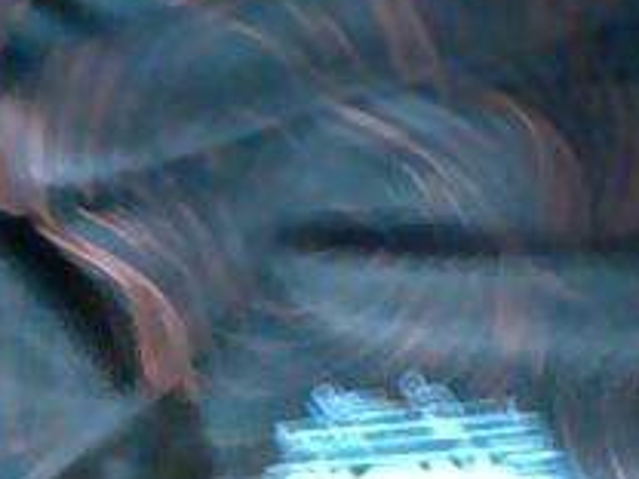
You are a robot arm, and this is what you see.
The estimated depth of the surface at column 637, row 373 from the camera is 275 millimetres.
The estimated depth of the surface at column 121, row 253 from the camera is 304 millimetres.
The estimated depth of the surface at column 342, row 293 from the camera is 292 millimetres.
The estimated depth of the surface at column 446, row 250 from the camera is 288 millimetres.
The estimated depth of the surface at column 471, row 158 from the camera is 290 millimetres.
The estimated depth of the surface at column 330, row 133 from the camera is 298 millimetres.
